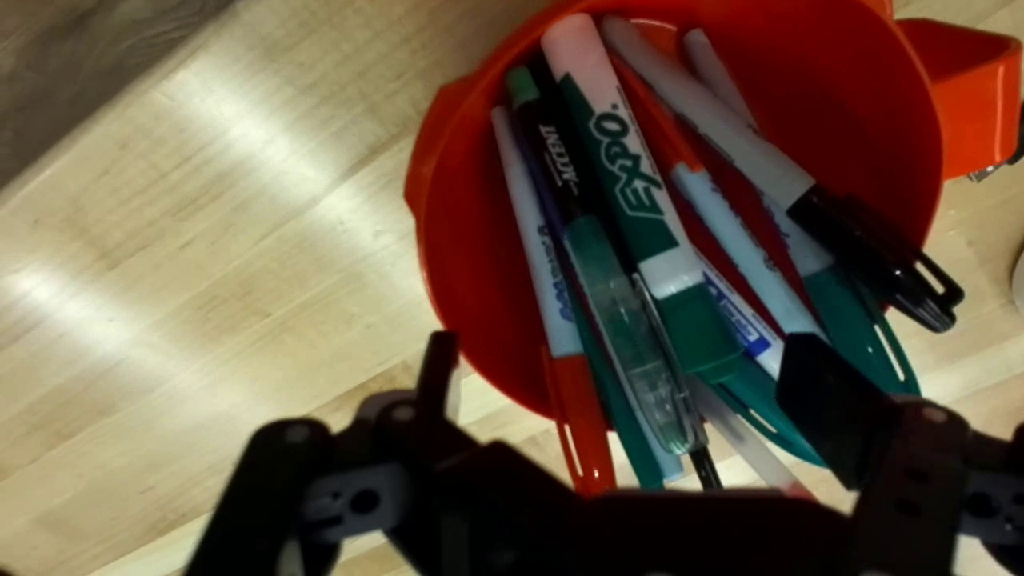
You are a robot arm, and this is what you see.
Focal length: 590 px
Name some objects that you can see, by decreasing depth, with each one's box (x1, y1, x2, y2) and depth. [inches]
1. green marker: [506, 67, 706, 454]; 6.7 in
2. green marker: [684, 29, 921, 396]; 6.5 in
3. green expo marker: [542, 14, 742, 382]; 6.4 in
4. black marker: [602, 17, 964, 332]; 6.1 in
5. red plastic container: [405, 0, 1021, 417]; 5.9 in

